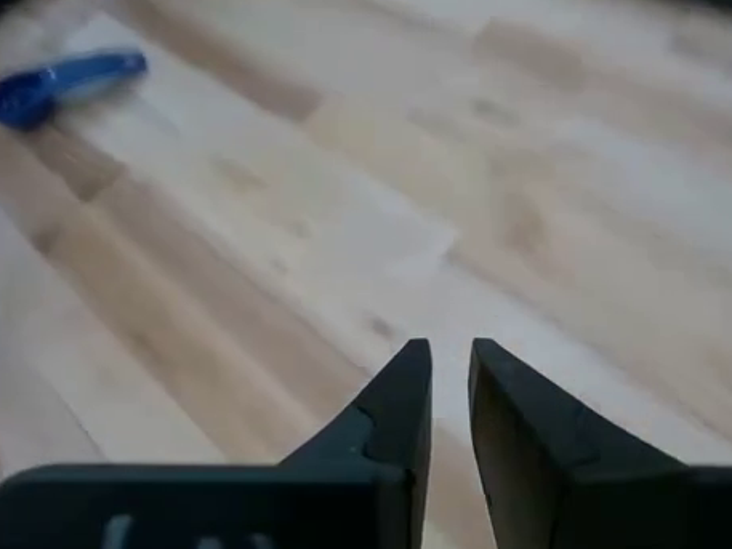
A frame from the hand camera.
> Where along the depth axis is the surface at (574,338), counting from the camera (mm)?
249 mm
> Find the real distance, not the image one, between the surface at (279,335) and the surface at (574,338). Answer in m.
0.156 m
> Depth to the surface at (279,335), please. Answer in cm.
29.3 cm
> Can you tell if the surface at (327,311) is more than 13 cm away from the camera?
yes
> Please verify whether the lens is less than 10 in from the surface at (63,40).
no
